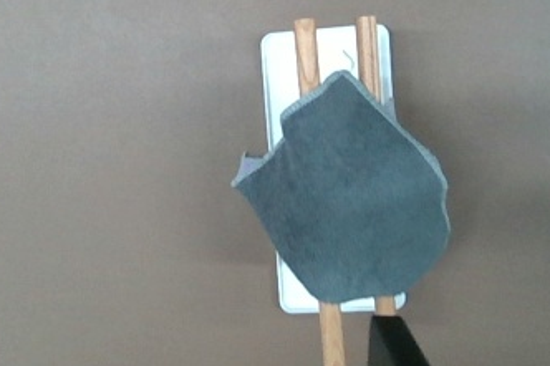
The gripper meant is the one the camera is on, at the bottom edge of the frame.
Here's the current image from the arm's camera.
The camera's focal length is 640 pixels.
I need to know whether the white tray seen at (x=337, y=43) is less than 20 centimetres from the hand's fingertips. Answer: No
